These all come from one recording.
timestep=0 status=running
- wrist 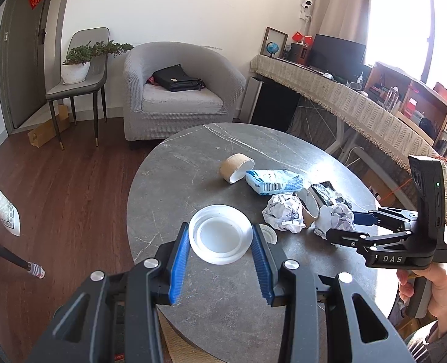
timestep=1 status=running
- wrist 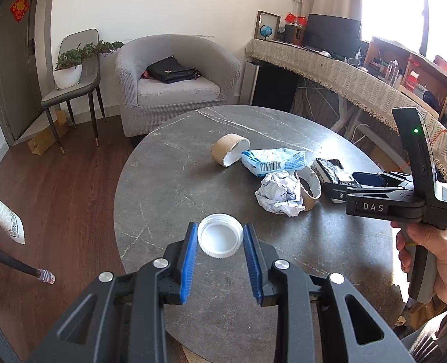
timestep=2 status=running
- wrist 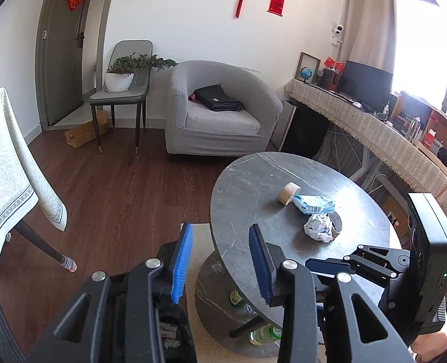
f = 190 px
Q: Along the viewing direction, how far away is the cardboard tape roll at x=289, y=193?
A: Approximately 31.2 cm.
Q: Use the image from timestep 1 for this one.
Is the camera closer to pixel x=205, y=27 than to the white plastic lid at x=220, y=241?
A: No
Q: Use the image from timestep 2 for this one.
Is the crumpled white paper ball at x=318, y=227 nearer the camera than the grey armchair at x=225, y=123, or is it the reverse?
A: That's the crumpled white paper ball.
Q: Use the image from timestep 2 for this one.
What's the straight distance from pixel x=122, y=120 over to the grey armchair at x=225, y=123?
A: roughly 105.2 cm
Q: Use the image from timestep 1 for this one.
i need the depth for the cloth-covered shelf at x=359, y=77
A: 62.2 cm, roughly.
